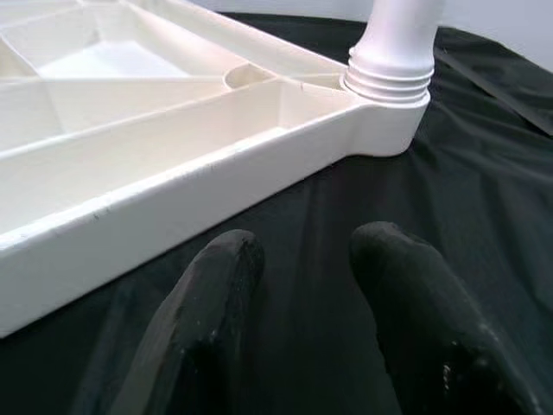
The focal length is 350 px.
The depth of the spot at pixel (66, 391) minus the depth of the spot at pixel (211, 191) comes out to -39 mm.
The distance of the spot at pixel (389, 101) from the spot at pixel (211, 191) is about 114 mm.
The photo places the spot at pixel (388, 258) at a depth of 79 mm.
